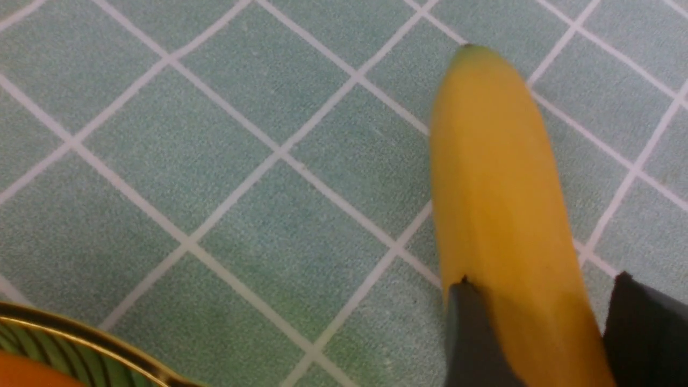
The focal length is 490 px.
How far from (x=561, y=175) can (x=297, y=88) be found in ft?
0.319

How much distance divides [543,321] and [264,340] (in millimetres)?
76

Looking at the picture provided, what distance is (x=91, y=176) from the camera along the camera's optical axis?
15.0 centimetres

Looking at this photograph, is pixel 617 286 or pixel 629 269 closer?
pixel 617 286

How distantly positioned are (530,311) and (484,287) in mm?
10

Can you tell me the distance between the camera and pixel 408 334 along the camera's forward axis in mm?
143

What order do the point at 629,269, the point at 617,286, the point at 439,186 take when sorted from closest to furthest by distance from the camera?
the point at 617,286 < the point at 439,186 < the point at 629,269

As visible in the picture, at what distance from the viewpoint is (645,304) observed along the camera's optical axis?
9.5 centimetres

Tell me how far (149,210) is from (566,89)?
0.153m

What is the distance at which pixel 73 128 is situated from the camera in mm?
156

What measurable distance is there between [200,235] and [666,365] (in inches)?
4.70

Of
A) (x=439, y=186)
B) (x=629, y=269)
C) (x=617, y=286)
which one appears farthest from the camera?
(x=629, y=269)

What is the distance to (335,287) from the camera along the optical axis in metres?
0.145

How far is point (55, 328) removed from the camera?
99mm

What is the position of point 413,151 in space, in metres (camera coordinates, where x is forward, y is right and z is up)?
(0.166, 0.020, 0.017)

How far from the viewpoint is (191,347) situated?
0.133m

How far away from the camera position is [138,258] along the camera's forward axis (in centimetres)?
14.1

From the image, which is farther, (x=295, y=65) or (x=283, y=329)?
(x=295, y=65)

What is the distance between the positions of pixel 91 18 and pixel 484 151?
0.475 feet

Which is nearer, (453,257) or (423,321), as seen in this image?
(453,257)

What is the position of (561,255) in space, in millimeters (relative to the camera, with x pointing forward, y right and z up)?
(106, 45, -11)

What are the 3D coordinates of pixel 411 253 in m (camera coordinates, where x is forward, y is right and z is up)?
(0.152, 0.018, -0.016)

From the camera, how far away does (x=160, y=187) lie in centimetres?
15.1
